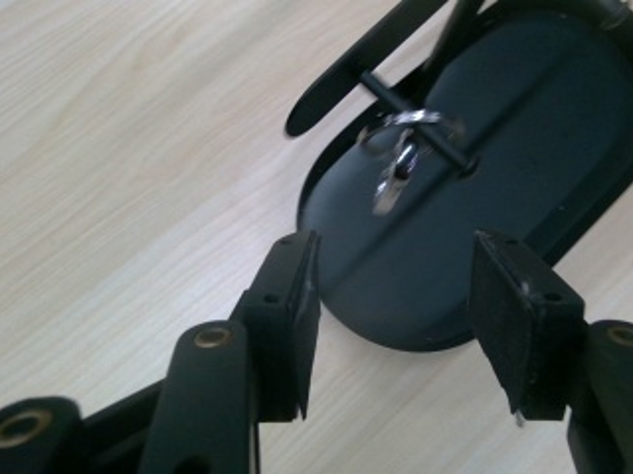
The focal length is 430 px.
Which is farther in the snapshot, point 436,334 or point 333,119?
point 333,119

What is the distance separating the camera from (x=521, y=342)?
0.074m

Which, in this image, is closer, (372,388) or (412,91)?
(372,388)

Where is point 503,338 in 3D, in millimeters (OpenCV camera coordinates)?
(37, 20, 82)

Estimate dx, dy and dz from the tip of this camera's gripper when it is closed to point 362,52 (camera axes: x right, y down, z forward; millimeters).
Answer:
(-7, -57, 1)

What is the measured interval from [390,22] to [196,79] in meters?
0.225

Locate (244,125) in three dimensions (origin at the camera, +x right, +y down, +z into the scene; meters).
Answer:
(-0.049, -0.077, 0.302)

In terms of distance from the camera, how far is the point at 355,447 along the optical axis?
0.881ft

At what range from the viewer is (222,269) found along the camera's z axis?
0.945ft

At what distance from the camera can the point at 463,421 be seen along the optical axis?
0.269 metres

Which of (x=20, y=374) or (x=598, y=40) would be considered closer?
(x=20, y=374)

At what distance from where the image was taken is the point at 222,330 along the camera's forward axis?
2.85 inches

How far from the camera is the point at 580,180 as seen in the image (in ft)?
0.949

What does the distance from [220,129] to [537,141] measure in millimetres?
223

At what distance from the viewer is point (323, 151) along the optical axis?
0.284 m

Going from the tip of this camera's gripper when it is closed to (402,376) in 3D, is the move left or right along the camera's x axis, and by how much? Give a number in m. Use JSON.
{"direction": "right", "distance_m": 0.036}

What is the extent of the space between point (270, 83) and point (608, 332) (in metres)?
0.282

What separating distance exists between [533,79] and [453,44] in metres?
0.065

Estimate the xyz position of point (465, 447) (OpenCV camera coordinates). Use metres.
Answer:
(0.096, 0.135, 0.267)

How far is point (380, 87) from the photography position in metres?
0.114

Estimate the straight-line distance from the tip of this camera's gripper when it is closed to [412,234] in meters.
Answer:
0.181

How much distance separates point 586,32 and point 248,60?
0.829 feet

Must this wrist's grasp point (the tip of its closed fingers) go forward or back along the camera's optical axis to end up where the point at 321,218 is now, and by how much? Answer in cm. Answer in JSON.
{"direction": "forward", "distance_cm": 17.7}

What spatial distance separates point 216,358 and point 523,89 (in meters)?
0.311

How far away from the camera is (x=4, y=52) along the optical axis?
312 mm
